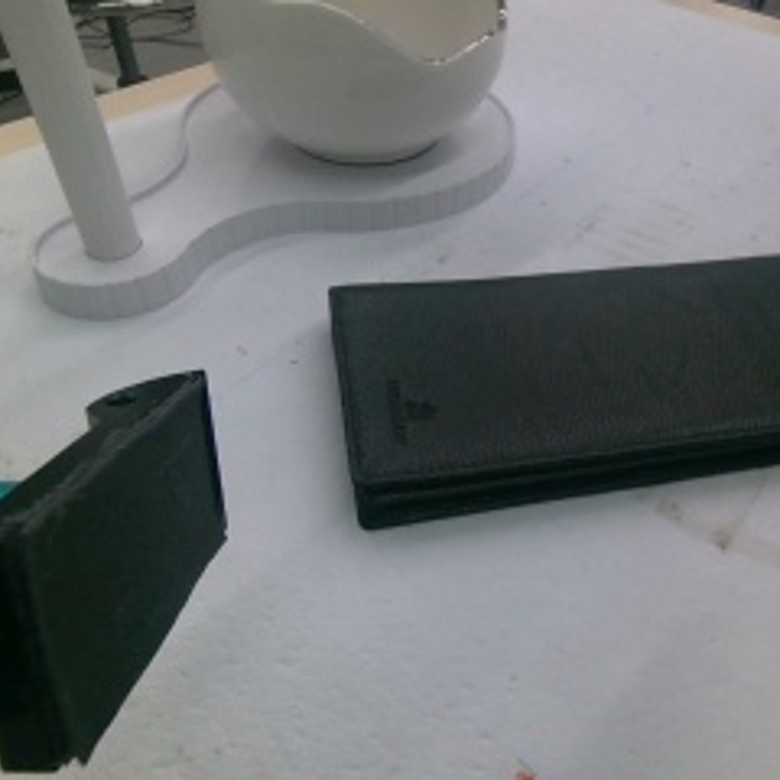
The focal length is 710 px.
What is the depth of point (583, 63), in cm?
47.9
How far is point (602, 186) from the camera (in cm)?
36.0
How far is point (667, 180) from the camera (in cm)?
37.1
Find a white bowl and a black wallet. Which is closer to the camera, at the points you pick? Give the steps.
White bowl: at (359, 76), depth ≈ 27.4 cm
Black wallet: at (554, 385), depth ≈ 22.7 cm
Compare the depths: 22.7 < 27.4
Closer: black wallet
